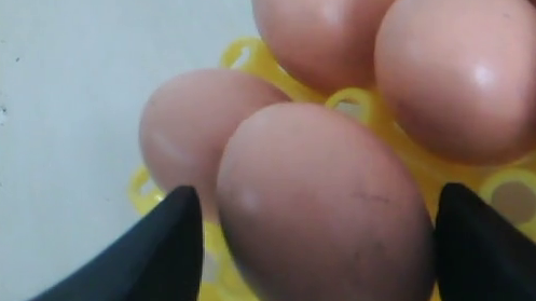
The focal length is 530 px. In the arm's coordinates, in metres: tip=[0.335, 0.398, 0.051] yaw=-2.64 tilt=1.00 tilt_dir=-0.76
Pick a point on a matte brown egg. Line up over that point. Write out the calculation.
Matte brown egg: at (194, 112)
Going straight down, the gripper lands at: (318, 221)
Error right in the image ≈ -0.030 m
Error up in the image ≈ 0.029 m
Image right, in the arm's axes = (cos(yaw), sin(yaw)) = (cos(-2.64), sin(-2.64)) = (-0.877, -0.481)
Image up, in the arm's axes = (-sin(yaw), cos(yaw)) = (0.481, -0.877)
Move = error right × image right + error up × image up = -0.030 × (-0.877, -0.481) + 0.029 × (0.481, -0.877) = (0.040, -0.011) m
Goal = tip + move = (0.335, 0.398) + (0.040, -0.011) = (0.375, 0.387) m
Distance to move = √(0.040² + (-0.011)²) = 0.041 m
Lined up to begin with (within 0.02 m)? 0.041 ≥ 0.02, so no
